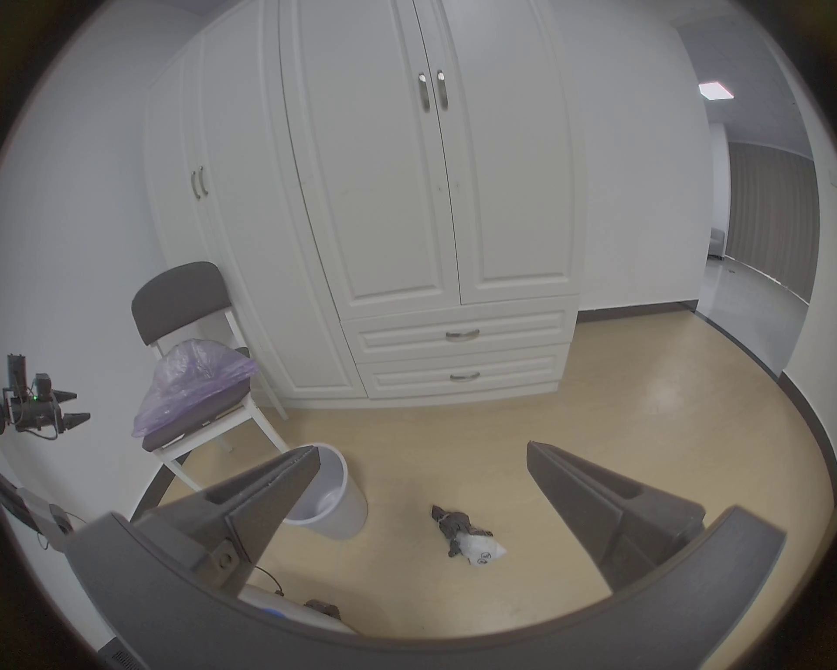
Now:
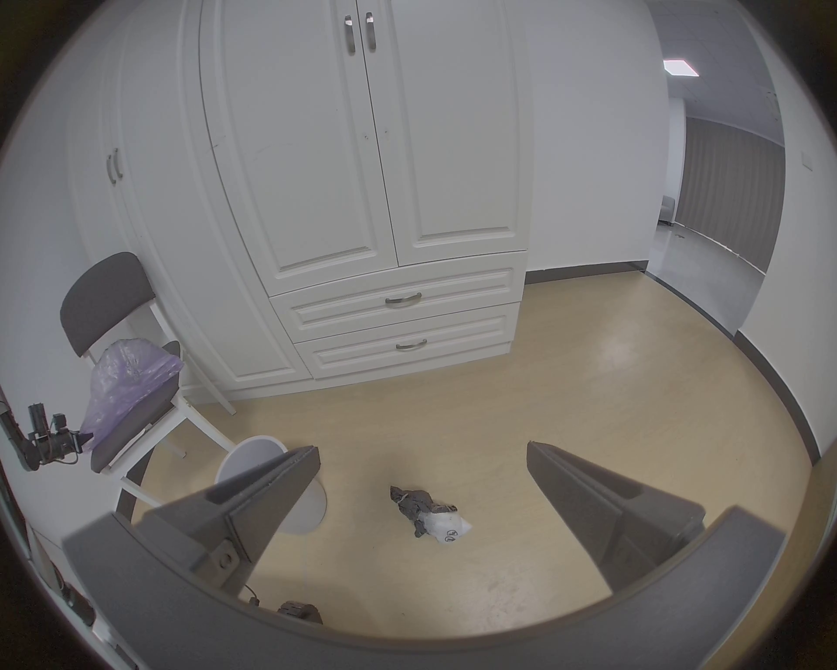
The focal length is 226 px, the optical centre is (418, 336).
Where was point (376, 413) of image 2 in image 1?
[425, 436]
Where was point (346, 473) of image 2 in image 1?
[390, 489]
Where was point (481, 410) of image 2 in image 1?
[525, 444]
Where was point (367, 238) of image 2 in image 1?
[435, 278]
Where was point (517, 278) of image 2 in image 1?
[569, 320]
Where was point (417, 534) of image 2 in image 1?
[451, 554]
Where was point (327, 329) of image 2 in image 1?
[389, 355]
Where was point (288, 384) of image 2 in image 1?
[344, 400]
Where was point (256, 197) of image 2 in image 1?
[339, 233]
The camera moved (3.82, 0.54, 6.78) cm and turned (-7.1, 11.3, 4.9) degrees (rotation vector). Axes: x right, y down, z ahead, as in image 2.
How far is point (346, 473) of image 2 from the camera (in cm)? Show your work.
Same point in image 1: (390, 489)
Lens distortion: too large to triangulate
Depth ≈ 60.7 cm
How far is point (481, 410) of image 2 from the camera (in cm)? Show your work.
Same point in image 1: (525, 444)
Lens distortion: too large to triangulate
Depth ≈ 73.2 cm
